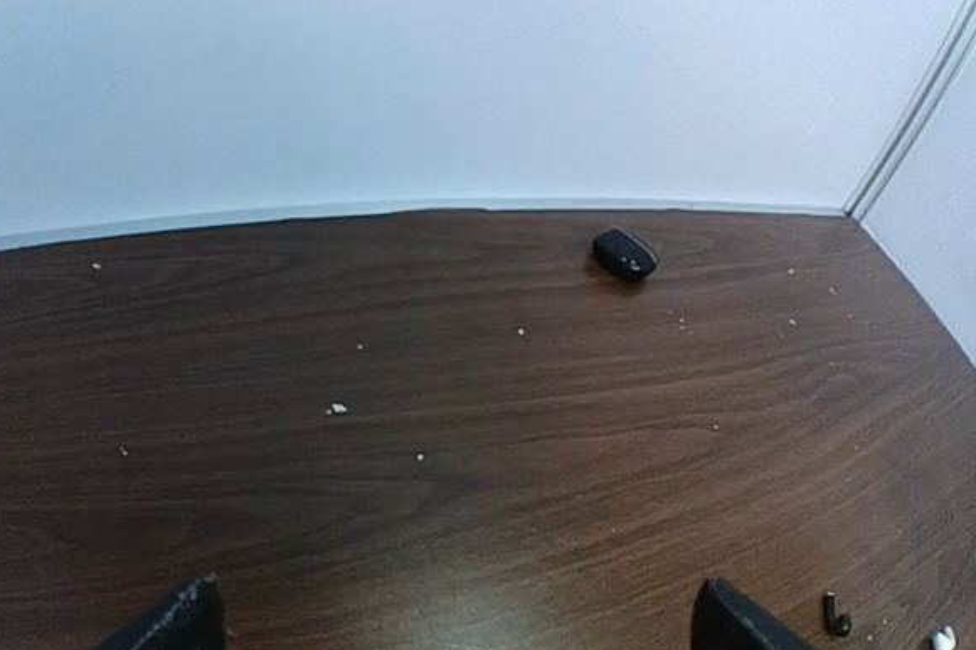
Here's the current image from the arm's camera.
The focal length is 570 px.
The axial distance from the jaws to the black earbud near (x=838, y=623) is 0.106 metres.
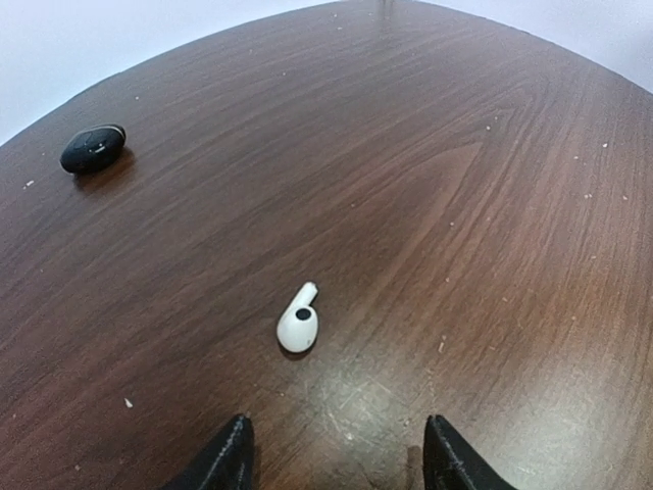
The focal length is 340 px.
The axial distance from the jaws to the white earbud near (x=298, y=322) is 0.037 metres.
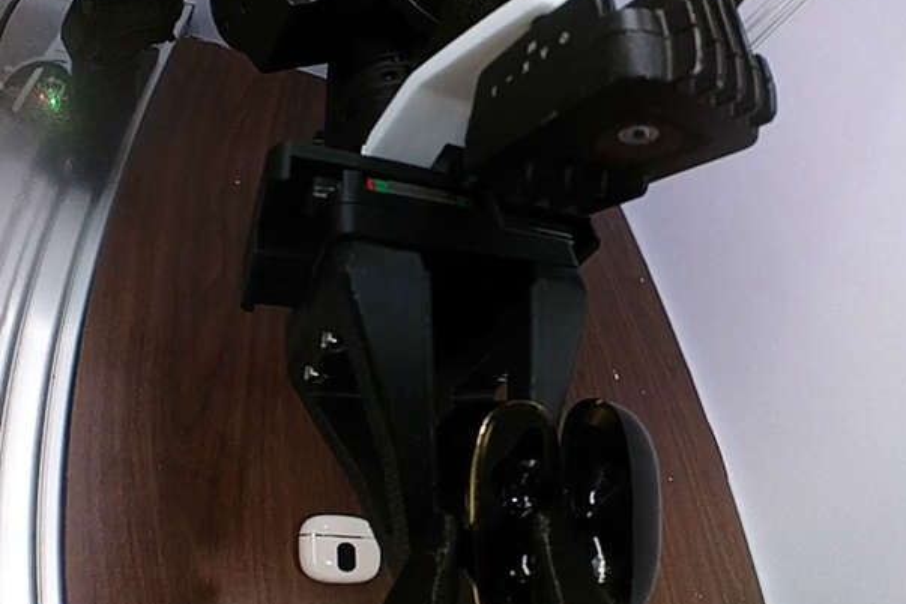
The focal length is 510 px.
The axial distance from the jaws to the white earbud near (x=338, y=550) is 0.113 metres.
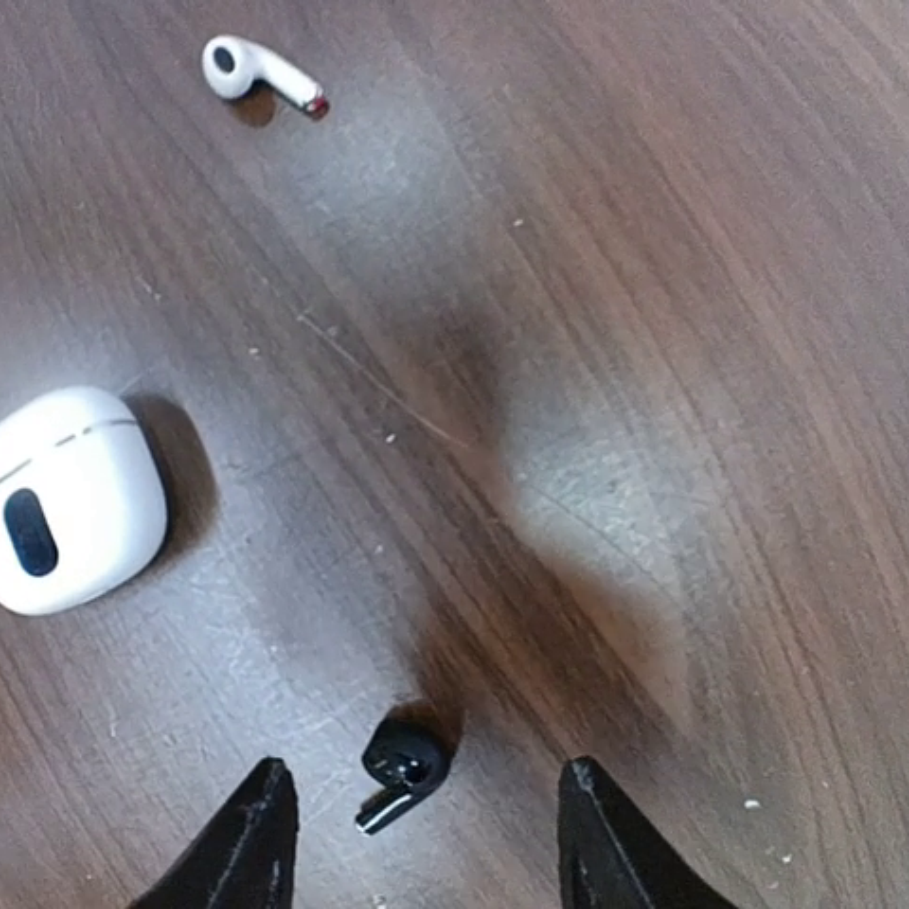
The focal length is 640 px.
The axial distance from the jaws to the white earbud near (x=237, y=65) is 0.088 metres.
